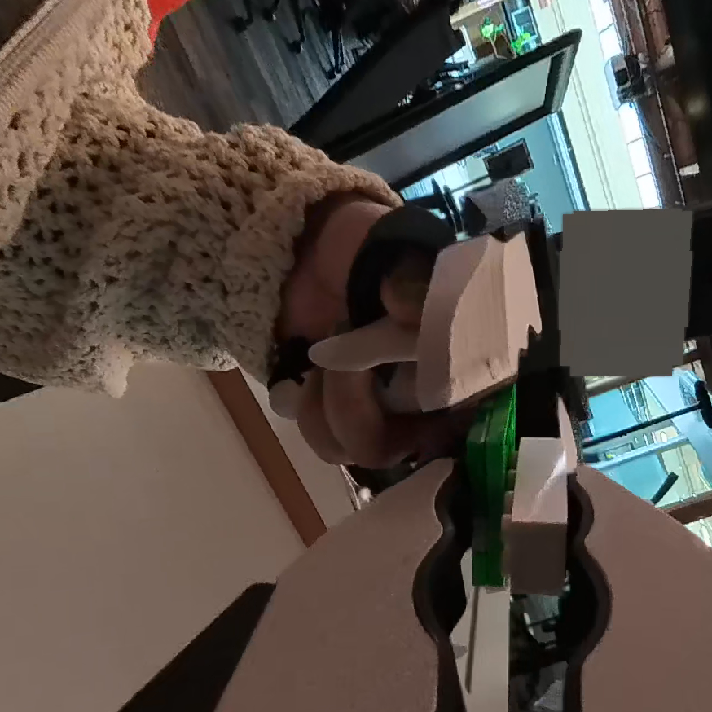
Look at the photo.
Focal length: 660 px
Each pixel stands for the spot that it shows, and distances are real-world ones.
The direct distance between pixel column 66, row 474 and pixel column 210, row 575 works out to 135 mm.
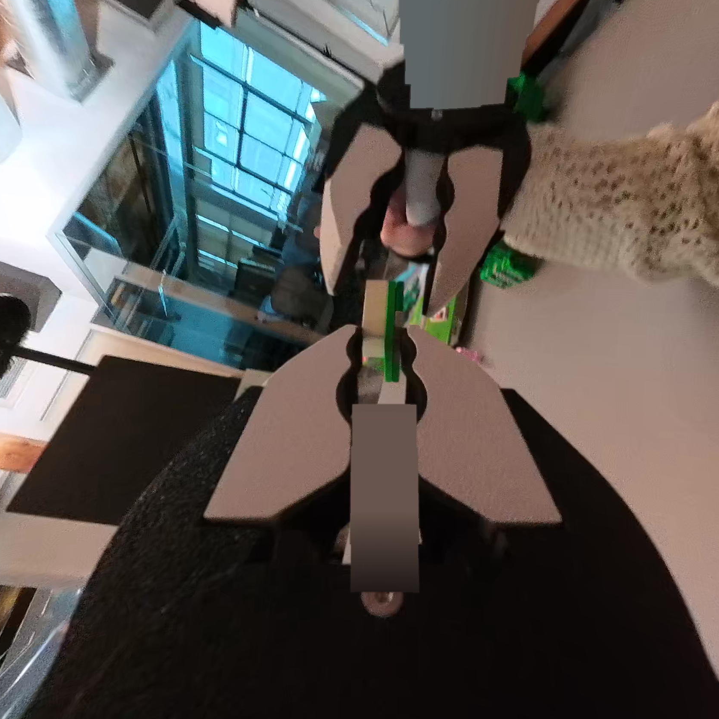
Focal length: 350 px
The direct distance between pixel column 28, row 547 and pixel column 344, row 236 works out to 4344 mm.
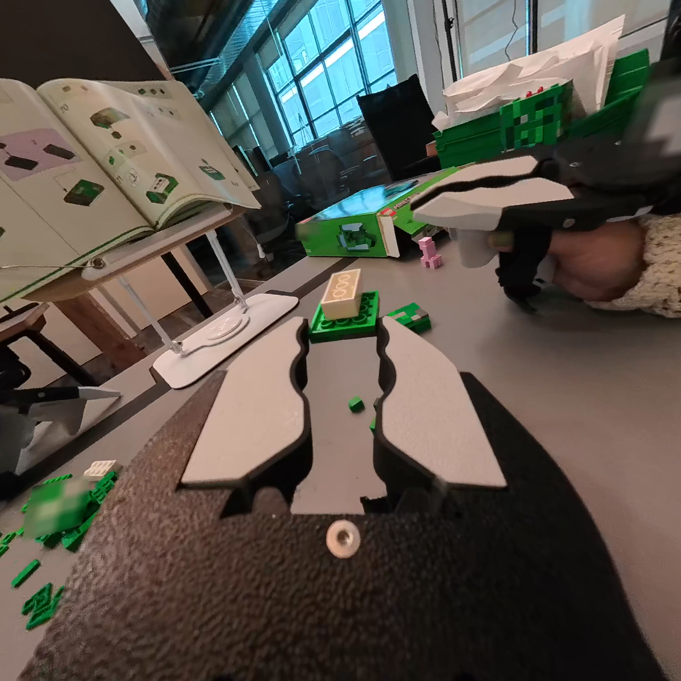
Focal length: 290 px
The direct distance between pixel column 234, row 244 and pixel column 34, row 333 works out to 2708 mm.
